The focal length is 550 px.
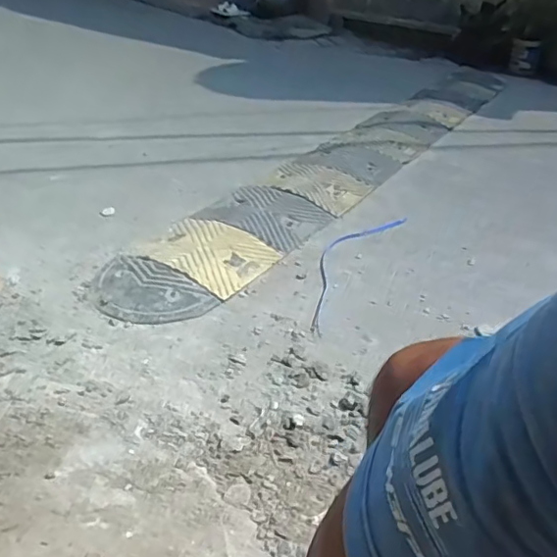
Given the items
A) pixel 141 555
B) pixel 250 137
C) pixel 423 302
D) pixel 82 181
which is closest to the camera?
pixel 141 555

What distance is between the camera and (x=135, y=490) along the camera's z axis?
771 mm

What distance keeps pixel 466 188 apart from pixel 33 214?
1.402 metres

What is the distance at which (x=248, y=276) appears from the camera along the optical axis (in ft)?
4.375

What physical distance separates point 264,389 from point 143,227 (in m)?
0.730

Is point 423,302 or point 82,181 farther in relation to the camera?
point 82,181

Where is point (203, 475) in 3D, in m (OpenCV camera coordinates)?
(-0.105, 0.285, 0.823)

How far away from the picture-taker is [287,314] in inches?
47.55

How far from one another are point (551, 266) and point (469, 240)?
0.746 feet

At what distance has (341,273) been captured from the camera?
1353 millimetres

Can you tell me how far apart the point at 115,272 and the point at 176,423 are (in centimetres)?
51.1

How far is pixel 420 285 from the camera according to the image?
1.298 meters

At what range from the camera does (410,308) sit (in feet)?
4.037

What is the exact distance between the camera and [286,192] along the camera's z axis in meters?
1.652

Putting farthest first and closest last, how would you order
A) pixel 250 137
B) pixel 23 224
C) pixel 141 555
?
pixel 250 137, pixel 23 224, pixel 141 555

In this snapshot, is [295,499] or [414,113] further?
[414,113]

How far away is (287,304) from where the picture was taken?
4.056 feet

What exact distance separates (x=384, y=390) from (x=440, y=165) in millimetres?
1785

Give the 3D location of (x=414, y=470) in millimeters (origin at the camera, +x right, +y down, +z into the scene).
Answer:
(60, 84, 237)

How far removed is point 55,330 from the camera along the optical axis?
1.175 metres

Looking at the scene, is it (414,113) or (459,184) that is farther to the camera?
(414,113)

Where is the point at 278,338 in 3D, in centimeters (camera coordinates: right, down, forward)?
(0.4, 12.3, 114.5)

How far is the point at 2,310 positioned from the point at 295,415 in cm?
69.6
